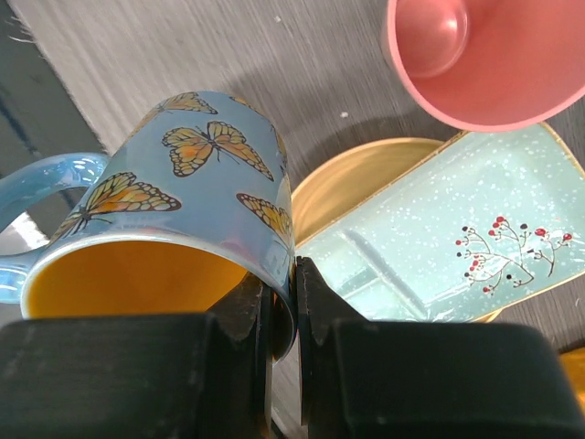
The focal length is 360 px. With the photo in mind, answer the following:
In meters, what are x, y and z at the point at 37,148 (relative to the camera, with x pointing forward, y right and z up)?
(0.301, -0.218, 0.060)

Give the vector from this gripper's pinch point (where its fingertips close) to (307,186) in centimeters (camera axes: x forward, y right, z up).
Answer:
(11.8, 1.3, 4.3)

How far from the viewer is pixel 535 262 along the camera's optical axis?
25.4 centimetres

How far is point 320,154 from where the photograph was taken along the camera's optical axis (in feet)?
0.925

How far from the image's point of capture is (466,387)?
1.18 inches

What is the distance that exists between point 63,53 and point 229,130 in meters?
0.212

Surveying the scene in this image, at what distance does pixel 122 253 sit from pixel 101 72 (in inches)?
7.34

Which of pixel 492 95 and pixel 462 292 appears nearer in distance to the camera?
pixel 492 95

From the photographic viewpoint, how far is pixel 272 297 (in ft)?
0.355

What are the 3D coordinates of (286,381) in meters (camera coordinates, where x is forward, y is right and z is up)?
(0.386, -0.008, -0.176)

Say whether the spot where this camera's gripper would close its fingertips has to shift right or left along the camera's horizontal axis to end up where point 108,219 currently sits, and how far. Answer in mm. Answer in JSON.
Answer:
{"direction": "left", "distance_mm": 47}

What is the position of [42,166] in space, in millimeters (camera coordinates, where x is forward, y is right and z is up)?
(169, -120, 25)

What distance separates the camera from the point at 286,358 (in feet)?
1.222

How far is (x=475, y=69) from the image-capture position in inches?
8.65

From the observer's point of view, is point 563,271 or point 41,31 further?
point 41,31

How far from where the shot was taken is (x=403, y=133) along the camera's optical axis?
27.0 centimetres

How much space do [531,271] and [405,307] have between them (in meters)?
0.097

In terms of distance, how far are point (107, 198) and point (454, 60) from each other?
9.52 inches

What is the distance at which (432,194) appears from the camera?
25.2 centimetres

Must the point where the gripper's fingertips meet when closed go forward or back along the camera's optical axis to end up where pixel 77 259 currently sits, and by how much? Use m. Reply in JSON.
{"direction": "back", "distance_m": 0.023}

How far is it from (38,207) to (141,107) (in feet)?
0.463

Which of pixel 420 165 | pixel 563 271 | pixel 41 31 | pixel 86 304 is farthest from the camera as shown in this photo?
pixel 41 31

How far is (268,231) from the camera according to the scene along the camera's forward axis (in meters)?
0.116

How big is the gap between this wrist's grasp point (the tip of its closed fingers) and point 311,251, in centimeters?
14.3

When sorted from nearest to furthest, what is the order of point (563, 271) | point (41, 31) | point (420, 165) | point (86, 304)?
point (86, 304)
point (420, 165)
point (563, 271)
point (41, 31)

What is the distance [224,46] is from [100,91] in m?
0.107

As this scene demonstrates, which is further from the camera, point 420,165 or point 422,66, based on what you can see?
point 422,66
